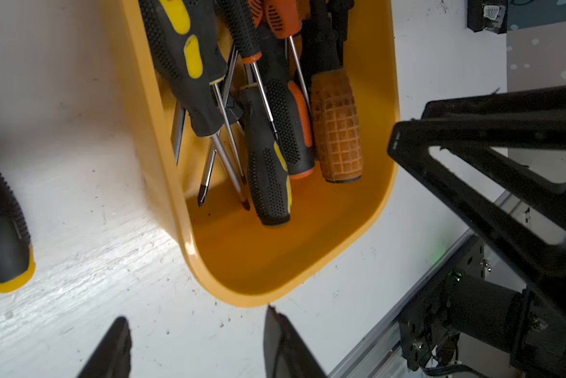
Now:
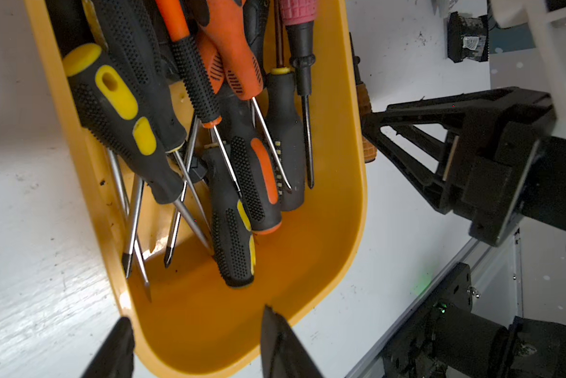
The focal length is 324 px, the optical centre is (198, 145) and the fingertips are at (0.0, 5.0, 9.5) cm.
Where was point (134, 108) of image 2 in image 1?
[187, 23]
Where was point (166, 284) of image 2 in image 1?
[201, 224]
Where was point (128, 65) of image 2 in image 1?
out of view
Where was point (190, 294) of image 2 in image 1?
[225, 235]
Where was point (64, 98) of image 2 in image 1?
[130, 0]
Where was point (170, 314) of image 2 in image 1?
[212, 250]
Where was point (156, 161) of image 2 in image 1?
[200, 89]
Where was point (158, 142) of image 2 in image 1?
[204, 68]
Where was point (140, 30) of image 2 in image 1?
out of view
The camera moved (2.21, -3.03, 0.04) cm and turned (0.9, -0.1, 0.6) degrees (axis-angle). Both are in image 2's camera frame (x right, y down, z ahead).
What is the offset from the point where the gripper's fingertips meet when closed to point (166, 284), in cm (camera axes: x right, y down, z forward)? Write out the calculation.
Same point in image 1: (201, 224)
Lens distortion: small, but non-square pixels can throw off triangulation
Depth by eye ≈ 19.6 cm
Right of the camera ≈ -2.0 cm
Down from the camera ≈ 7.9 cm
Offset = (right, down, depth) - fingertips = (-2.0, 7.9, 19.6) - (0.0, 5.0, 9.5) = (-2.0, 2.9, 10.1) cm
Is that point where the fingertips would close? no
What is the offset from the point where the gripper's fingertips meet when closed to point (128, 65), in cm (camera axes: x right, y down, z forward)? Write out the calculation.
Same point in image 1: out of view, so can't triangulate
Depth by eye ≈ 13.8 cm
Right of the camera ≈ -3.0 cm
Down from the camera ≈ -3.2 cm
Offset = (right, down, depth) - fingertips = (-3.0, -3.2, 13.8) - (0.0, 5.0, 9.5) = (-3.0, -8.2, 4.3) cm
Is that point where the fingertips would close? no
